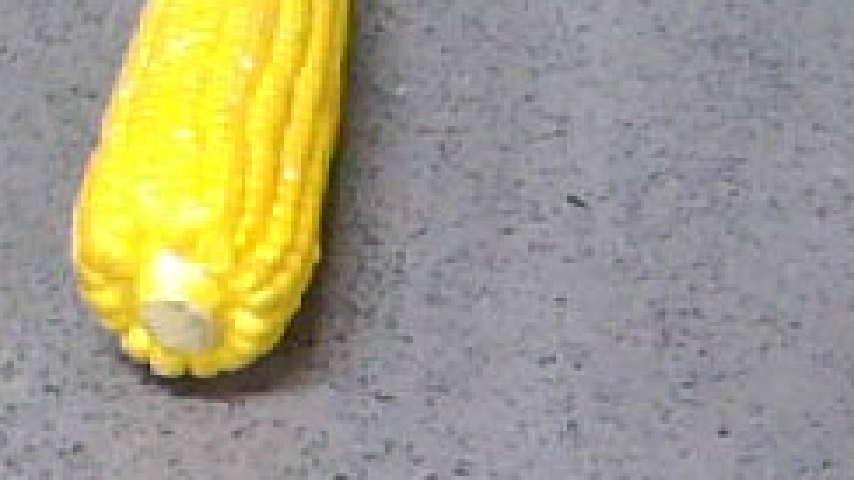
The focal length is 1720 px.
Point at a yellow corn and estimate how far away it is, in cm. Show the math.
Pixel: (204, 173)
Endpoints: (117, 87), (338, 122)
Size in the image = √((338 - 117)² + (122 - 87)²) = 224 px
True size ≈ 4.9 cm
Distance from the camera = focal length × true size / size in the image = 1720 × 4.9 / 224 = 37.6 cm
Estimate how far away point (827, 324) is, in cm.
37.7
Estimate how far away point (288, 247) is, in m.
0.346
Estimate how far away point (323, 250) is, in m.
0.395
